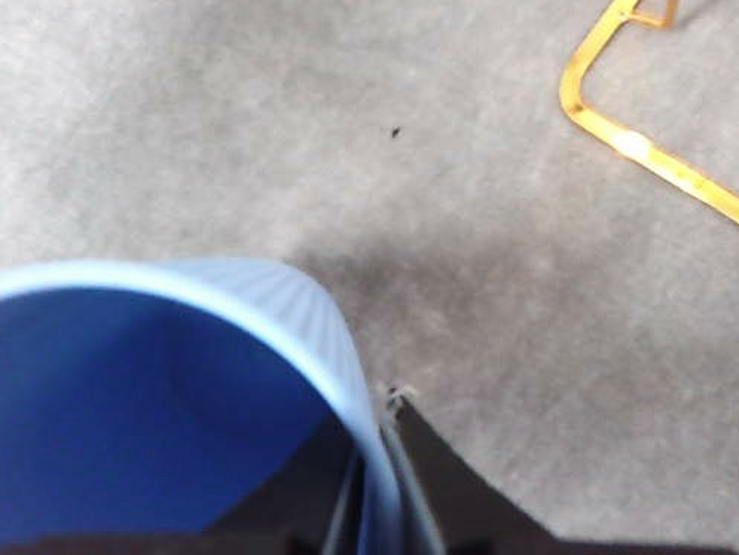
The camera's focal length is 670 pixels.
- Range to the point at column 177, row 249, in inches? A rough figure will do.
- 9 in
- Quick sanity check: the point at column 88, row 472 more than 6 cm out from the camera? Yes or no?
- Yes
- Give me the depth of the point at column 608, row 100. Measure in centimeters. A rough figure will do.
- 19 cm
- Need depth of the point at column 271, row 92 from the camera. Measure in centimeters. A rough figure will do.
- 23 cm
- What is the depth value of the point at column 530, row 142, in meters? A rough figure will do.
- 0.20 m
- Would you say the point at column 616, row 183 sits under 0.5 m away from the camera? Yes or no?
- Yes
